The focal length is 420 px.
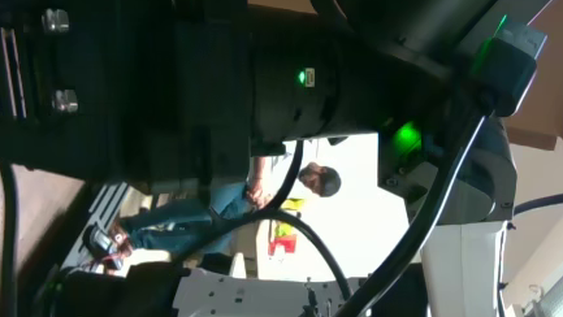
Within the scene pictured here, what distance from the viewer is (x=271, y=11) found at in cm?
16.4

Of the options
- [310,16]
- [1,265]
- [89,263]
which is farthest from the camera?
[89,263]

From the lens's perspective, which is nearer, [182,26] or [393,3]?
[182,26]

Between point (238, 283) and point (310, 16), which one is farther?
point (238, 283)

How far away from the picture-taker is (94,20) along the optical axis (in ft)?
0.409

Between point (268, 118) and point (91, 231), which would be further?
point (91, 231)

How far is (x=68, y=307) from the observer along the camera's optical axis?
0.465 metres

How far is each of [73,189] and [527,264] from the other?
11.625 feet

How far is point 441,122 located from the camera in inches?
7.30

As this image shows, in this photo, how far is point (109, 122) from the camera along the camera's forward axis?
0.130 metres

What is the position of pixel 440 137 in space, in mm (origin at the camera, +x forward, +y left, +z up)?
(185, -72, 10)

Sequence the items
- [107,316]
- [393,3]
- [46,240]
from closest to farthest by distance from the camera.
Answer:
[393,3] → [107,316] → [46,240]

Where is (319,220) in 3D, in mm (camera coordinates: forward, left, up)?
(3033, -280, -448)

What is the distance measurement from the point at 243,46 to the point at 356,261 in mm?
3228

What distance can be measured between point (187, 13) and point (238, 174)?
0.161 ft

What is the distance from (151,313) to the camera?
0.433m

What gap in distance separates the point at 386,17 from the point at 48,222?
46.9 centimetres

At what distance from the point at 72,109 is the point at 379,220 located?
117.44 inches

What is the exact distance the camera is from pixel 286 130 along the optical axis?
0.170 metres

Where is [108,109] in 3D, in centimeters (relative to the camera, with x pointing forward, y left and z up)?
(12.9, 4.9, 1.4)

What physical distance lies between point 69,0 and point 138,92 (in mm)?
29

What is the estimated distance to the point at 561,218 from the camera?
9.146ft

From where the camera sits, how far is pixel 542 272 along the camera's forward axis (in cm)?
295.4
